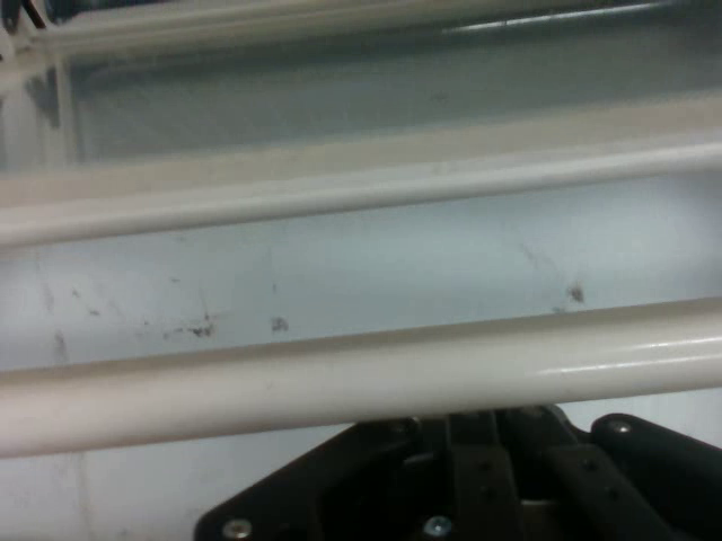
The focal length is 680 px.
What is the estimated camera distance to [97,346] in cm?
31.6

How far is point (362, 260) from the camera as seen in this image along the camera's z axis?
32.6 cm

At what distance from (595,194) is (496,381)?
8.59 inches

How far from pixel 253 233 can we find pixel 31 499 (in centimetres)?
15.1

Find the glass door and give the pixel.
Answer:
[340, 124]

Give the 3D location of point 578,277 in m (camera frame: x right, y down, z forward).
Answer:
(0.098, 0.004, 0.311)

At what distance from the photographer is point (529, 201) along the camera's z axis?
33.4 cm

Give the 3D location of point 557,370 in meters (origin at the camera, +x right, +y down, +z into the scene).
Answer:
(0.040, 0.021, 0.141)

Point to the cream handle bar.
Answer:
(340, 382)

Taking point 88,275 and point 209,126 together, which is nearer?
point 88,275

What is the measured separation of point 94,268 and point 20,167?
0.078 metres

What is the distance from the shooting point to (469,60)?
38.1 cm

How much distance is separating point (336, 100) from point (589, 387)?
0.271 meters

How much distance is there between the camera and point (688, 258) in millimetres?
311

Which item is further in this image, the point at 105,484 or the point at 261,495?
the point at 105,484

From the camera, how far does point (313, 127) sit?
373mm

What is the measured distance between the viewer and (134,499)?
280 millimetres

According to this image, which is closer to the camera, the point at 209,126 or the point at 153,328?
the point at 153,328

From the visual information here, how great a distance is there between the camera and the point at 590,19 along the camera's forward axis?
379mm
